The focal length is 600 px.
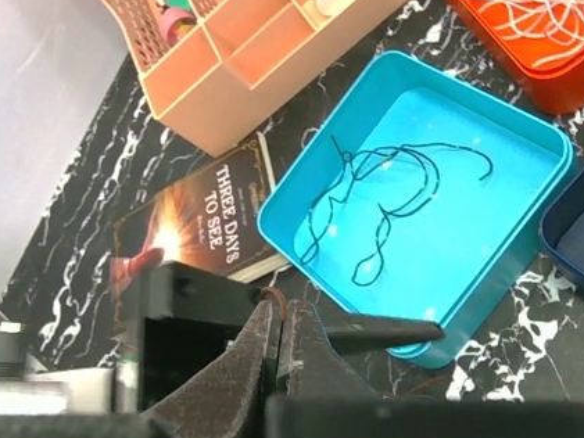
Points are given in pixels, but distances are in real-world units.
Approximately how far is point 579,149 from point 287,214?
9.19 inches

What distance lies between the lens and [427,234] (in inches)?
18.35

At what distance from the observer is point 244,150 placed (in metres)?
0.599

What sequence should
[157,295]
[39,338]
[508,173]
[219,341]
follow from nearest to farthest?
[157,295] → [219,341] → [508,173] → [39,338]

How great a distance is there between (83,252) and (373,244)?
37.1 centimetres

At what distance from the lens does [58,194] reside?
0.768 metres

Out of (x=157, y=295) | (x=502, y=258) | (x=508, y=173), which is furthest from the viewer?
(x=508, y=173)

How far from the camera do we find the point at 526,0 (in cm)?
48.4

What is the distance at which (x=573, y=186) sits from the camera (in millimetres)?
366

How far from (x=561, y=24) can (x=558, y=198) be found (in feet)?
0.573

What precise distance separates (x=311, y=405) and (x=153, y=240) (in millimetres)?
609

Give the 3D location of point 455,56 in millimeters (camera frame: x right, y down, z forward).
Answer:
(140, -139, 514)

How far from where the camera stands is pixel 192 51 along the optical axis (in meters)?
0.588

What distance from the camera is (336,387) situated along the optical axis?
88 millimetres

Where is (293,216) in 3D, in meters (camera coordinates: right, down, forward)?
(0.002, -0.002, 0.524)

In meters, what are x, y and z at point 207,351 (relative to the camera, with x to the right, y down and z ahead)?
(-0.033, 0.053, 0.238)

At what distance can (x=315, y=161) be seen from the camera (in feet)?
1.652

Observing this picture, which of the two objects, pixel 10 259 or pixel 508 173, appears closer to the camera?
pixel 508 173

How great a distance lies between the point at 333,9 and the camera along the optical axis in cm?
56.3

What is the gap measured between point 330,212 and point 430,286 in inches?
4.63

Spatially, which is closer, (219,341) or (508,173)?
(219,341)

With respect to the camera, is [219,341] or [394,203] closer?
[219,341]

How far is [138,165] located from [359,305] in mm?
345
